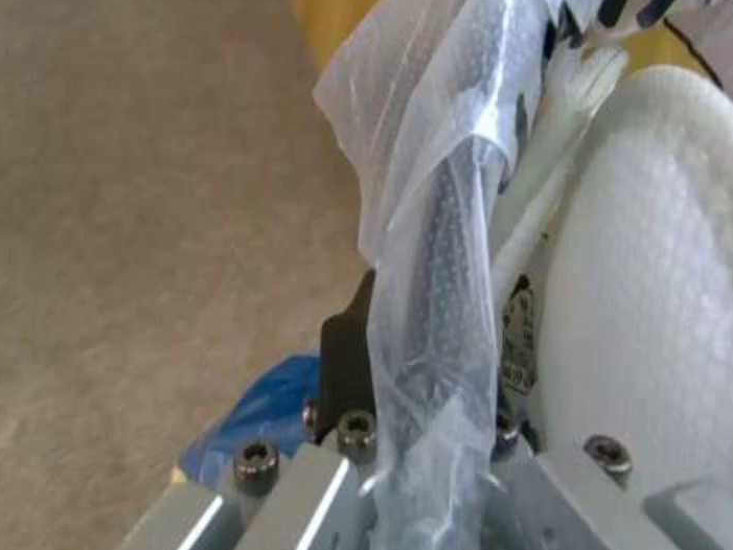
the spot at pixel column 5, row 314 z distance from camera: 459 millimetres
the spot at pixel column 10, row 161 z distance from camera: 533 millimetres
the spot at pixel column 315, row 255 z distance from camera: 559 millimetres
